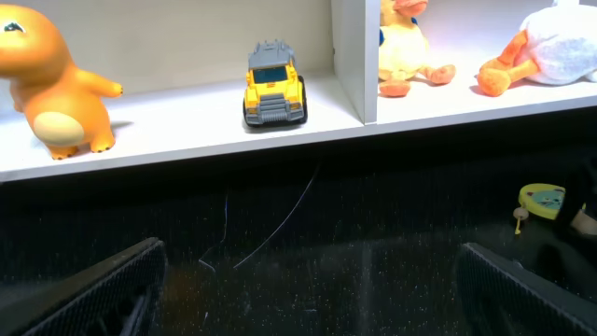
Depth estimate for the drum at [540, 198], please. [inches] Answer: 12.1 inches.
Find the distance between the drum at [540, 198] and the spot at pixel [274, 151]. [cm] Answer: 32.9 centimeters.
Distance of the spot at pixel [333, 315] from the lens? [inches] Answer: 9.4 inches.
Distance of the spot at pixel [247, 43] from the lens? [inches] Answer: 17.0 inches.
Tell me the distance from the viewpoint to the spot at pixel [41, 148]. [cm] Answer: 33.9 centimeters.
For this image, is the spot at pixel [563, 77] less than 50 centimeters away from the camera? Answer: Yep.
